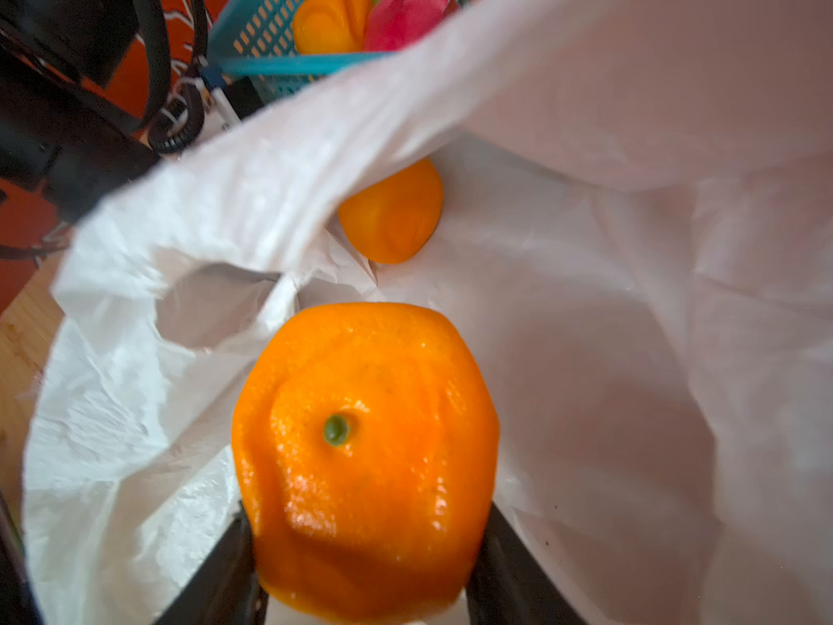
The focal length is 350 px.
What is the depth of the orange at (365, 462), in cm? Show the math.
Real size ≈ 5.7 cm
Edge pixels: (235, 458), (495, 466)
Apparent size = sqrt((495 - 235)^2 + (466 - 458)^2) = 260 px
Depth = focal length * real size / apparent size = 350 * 5.7 / 260 = 7.7 cm
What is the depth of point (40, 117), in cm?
17.2
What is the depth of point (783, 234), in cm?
17.6
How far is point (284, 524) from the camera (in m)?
0.07
